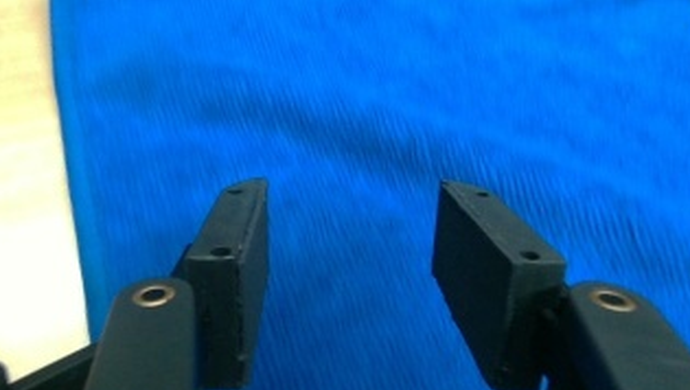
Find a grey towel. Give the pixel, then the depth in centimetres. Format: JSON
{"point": null, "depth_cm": null}
